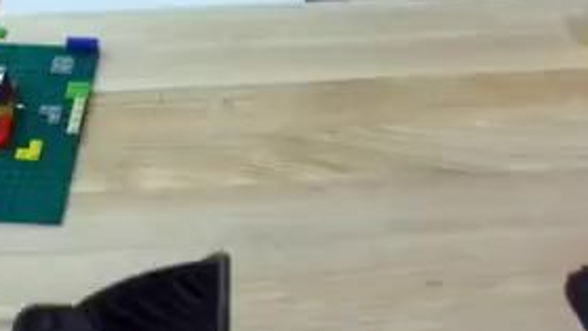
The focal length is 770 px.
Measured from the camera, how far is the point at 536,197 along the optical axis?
52.5 cm

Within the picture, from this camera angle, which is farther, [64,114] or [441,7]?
[441,7]

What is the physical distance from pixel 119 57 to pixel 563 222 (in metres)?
0.340

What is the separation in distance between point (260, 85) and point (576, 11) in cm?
26.1

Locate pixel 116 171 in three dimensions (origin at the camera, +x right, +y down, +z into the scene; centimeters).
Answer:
(-12.3, 0.4, 52.3)

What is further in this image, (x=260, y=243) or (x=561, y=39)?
(x=561, y=39)

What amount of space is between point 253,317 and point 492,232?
0.165 meters

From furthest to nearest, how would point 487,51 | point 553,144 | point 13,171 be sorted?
point 487,51, point 553,144, point 13,171

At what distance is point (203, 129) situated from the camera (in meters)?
0.548

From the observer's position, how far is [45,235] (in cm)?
49.0

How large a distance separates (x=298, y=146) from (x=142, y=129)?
11.2 centimetres

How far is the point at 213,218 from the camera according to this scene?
0.503m

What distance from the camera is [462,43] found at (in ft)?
1.995

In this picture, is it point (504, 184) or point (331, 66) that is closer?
point (504, 184)

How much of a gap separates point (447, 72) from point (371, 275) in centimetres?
18.5

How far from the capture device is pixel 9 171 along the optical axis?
1.693ft

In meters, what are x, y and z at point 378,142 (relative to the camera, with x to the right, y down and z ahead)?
(0.058, -0.016, 0.548)

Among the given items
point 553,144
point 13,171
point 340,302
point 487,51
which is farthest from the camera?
point 487,51

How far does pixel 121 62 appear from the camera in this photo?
1.920 ft

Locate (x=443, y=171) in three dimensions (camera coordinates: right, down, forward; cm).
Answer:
(10.1, 0.5, 53.5)

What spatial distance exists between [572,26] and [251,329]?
35.7 cm

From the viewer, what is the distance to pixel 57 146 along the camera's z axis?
530 millimetres

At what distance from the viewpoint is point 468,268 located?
49.0cm
